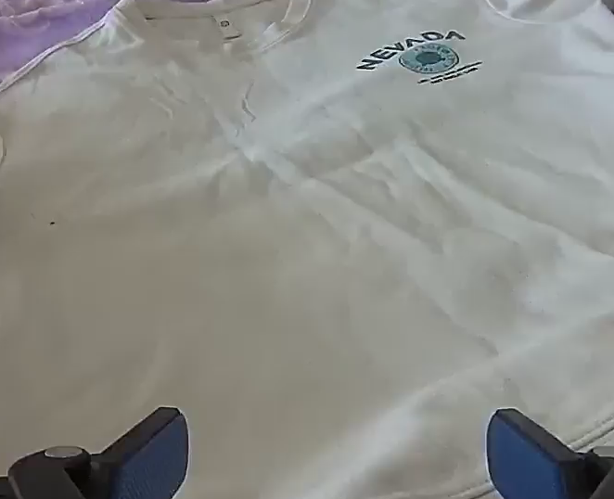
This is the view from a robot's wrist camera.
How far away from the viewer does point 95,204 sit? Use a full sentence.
Seen from the camera, point 95,204 lies at a depth of 40 centimeters.
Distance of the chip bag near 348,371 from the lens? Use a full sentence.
This image doesn't seem to have a chip bag in it.
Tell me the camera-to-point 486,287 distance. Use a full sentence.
The range from the camera to point 486,287 is 31 centimeters.
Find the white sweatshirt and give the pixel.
333,230
